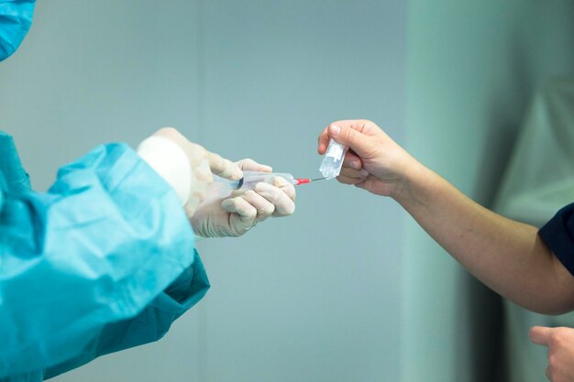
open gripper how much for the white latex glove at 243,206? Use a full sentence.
The white latex glove at 243,206 is roughly 0.08 m across.
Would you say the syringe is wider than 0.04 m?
No.
